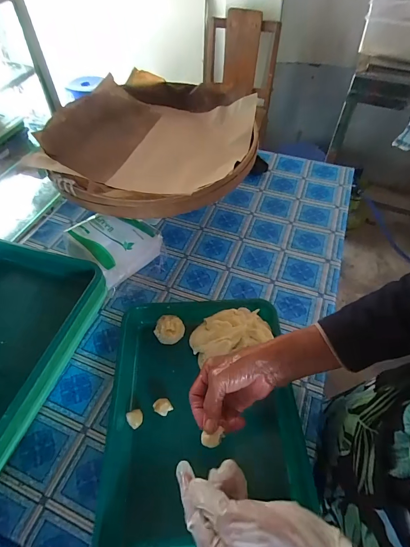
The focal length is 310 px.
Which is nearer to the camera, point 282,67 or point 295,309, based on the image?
point 295,309

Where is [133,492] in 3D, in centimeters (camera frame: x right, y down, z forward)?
(-10.0, 30.4, 43.2)

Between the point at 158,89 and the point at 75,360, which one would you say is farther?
the point at 158,89

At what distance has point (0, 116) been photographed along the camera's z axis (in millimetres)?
1229

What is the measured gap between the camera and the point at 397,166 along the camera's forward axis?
1644 millimetres

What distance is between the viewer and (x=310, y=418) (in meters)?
0.483

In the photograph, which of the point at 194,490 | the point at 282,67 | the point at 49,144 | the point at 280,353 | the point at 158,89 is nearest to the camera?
the point at 194,490

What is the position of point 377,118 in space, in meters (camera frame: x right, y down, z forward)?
(0.842, -0.756, 1.510)

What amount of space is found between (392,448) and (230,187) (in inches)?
19.23

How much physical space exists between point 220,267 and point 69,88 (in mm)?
1957

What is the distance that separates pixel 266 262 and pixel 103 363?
0.384 metres

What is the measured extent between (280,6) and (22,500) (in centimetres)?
206.0

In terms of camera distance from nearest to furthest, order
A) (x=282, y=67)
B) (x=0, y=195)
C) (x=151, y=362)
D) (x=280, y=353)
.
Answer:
1. (x=280, y=353)
2. (x=151, y=362)
3. (x=0, y=195)
4. (x=282, y=67)

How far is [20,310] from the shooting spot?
541mm

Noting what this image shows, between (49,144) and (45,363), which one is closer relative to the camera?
(45,363)

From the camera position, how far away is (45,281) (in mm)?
582

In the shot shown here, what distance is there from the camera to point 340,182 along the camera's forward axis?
828 millimetres

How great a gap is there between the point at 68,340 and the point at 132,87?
72.5cm

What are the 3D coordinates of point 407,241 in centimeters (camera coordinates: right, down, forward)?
(106.5, -16.7, 163.1)

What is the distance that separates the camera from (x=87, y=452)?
18.09 inches

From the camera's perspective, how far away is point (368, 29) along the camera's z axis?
1.112 metres

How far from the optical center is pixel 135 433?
472mm

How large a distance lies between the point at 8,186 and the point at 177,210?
1.160 m
